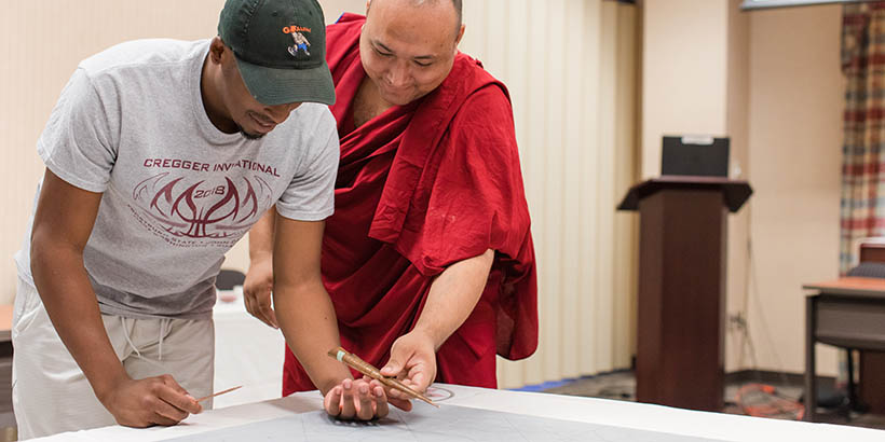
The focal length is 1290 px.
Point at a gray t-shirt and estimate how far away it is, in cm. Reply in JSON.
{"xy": [174, 176], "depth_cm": 270.6}
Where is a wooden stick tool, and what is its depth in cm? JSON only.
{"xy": [376, 373], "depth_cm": 268.8}
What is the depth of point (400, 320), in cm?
321.7
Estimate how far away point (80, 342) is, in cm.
262.1
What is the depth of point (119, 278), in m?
2.913
